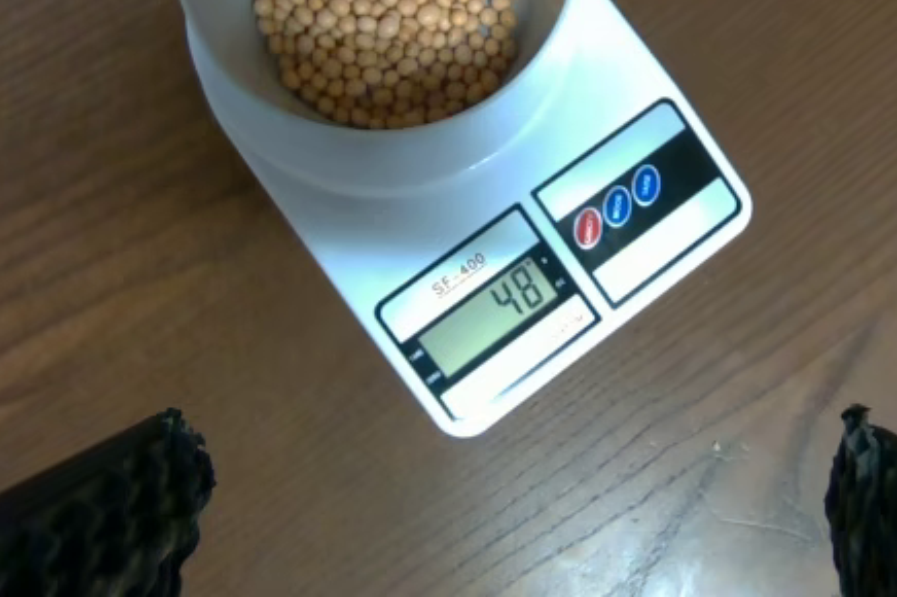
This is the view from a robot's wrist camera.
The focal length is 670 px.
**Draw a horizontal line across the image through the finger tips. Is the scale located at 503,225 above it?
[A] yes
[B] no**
[A] yes

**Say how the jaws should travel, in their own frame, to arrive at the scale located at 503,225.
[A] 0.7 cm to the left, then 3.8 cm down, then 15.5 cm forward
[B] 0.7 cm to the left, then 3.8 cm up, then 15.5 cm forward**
[A] 0.7 cm to the left, then 3.8 cm down, then 15.5 cm forward

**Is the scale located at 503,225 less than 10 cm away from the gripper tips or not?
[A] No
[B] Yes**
[A] No

